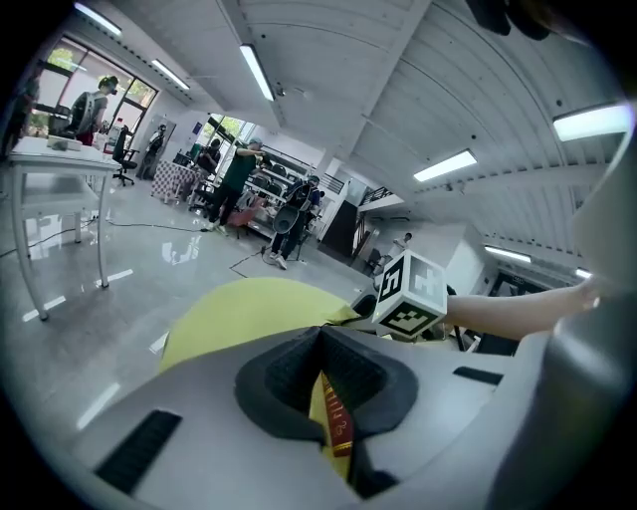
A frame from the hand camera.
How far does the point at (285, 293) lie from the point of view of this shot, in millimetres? 397 millimetres
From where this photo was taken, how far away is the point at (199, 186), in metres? 2.655 metres
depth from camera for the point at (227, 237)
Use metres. 2.311 metres
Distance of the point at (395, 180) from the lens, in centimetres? 337.1 centimetres
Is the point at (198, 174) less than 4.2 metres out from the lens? Yes
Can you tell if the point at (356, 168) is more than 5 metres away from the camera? No
